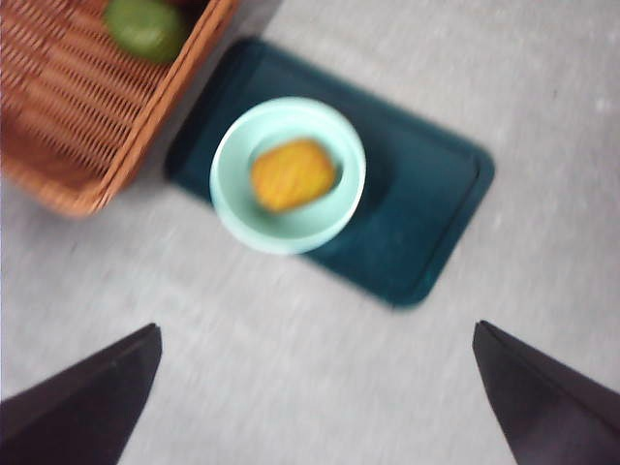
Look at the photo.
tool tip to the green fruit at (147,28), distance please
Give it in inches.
13.5
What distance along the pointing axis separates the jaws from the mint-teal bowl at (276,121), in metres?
0.262
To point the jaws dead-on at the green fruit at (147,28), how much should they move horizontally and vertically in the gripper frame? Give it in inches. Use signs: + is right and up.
[-5.6, 3.8]
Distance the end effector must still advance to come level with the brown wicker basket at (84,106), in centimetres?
32.5
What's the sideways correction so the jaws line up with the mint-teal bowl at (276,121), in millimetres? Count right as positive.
-34
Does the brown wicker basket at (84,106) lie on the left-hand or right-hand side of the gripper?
left
